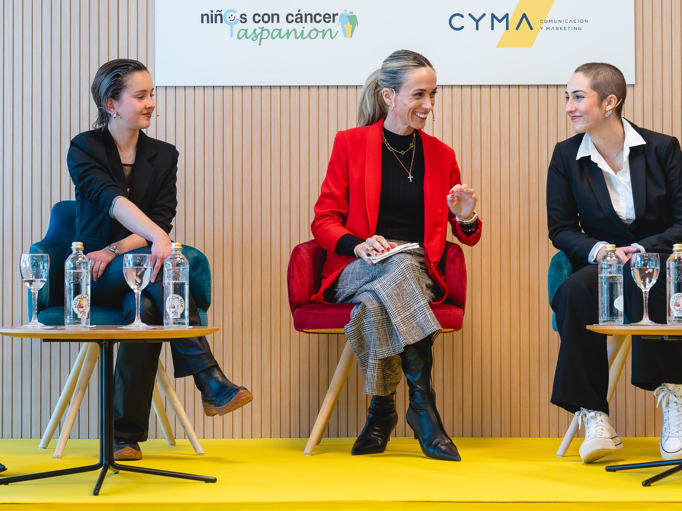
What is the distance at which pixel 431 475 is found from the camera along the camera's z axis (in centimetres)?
298

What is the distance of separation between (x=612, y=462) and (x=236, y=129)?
1.87m

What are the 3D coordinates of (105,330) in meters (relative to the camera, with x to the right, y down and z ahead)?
(-0.60, 0.19, 2.72)

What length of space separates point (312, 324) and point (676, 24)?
187cm

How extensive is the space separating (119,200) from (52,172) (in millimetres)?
867

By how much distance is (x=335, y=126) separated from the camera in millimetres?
4080

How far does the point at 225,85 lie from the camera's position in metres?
4.08

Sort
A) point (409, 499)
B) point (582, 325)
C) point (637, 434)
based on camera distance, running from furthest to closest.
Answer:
point (637, 434) > point (582, 325) > point (409, 499)

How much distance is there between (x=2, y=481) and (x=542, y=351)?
2.05 m

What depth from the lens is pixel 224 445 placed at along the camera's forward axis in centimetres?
380

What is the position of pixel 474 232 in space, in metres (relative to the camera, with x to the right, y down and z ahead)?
(0.44, -0.08, 3.47)

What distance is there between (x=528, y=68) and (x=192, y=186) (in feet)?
4.48

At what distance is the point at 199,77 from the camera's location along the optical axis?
4.08m

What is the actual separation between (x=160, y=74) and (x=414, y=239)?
1.24 meters

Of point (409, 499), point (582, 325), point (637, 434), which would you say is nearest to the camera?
point (409, 499)

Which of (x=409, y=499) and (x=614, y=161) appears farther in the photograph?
(x=614, y=161)

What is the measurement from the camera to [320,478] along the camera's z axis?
297 centimetres

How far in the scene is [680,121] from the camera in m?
4.02

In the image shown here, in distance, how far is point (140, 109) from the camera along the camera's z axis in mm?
3489

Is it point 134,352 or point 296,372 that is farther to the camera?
point 296,372

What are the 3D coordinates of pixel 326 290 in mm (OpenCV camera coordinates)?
(-47, 113, 3471)

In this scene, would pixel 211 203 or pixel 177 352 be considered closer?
pixel 177 352

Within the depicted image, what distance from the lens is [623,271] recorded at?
3.26 metres
